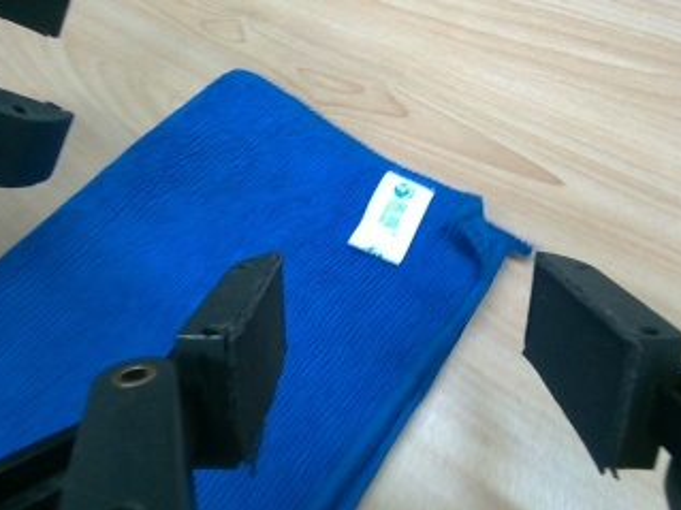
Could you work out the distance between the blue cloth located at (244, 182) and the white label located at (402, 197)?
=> 6.4 centimeters
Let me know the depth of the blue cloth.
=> 18.5 centimeters
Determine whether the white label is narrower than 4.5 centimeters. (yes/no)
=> yes
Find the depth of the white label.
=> 17.5 centimeters
